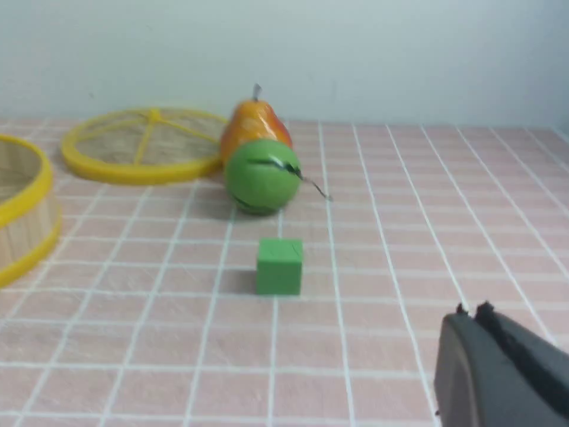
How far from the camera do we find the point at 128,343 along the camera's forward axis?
1.205ft

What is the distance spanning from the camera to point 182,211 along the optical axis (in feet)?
1.752

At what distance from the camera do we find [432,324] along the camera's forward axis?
39.2 centimetres

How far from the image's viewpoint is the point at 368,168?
2.067 ft

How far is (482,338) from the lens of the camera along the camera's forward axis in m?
0.098

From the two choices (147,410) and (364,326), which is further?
(364,326)

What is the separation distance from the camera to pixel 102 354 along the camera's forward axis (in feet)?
1.173

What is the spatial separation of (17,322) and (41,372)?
0.061m

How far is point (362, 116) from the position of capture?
0.761m

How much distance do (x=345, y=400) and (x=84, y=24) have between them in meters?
0.599

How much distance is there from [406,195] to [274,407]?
12.30 inches

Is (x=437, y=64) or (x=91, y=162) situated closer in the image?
(x=91, y=162)

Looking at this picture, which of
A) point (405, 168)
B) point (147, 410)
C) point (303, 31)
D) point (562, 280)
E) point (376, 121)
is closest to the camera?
point (147, 410)

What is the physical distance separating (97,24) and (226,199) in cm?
32.8

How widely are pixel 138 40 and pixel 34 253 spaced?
37.6 cm

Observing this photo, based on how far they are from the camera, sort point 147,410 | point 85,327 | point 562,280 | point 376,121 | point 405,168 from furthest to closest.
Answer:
point 376,121, point 405,168, point 562,280, point 85,327, point 147,410

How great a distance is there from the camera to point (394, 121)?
764mm

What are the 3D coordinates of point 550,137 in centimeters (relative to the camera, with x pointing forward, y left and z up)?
(72.1, -34.5, 9.9)

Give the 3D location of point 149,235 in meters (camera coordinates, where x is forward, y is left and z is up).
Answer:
(0.492, 0.125, -0.021)

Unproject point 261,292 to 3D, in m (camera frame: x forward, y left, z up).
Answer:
(0.416, 0.018, -0.061)

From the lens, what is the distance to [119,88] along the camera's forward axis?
742 millimetres

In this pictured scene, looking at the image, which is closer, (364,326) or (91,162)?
(364,326)

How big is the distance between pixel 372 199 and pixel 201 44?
32.8cm
